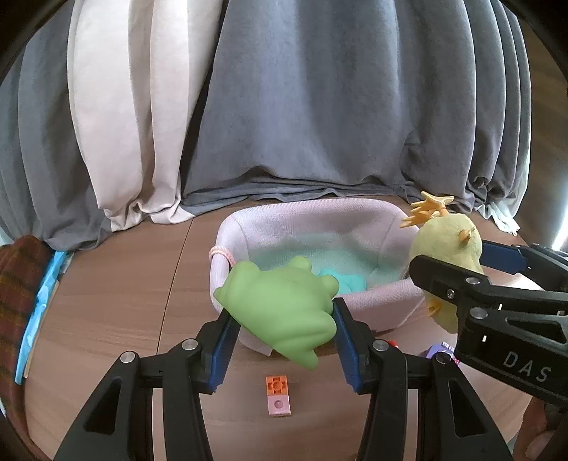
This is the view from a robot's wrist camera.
Looking at this photo, what's the depth of the spot at <420, 334>? Reply in plain English.
24.1 centimeters from the camera.

The spot at <385, 92> and the spot at <382, 208>: which is further from the camera? Reply in plain English.
The farther one is the spot at <385, 92>.

How far is the spot at <302, 109> from where the picture was taken? Reply in plain English.
Close to 38.1 centimeters.

What's the range from the camera to the spot at <254, 76>? Reply in plain English.
Somewhere near 27.3 centimeters.

Looking at this photo, what's the depth of the spot at <260, 401>? Reply in plain English.
I'd estimate 19.5 centimeters.

Judge whether the spot at <122, 125> lies more than 10 centimeters away from the camera. Reply YES or NO.
YES.

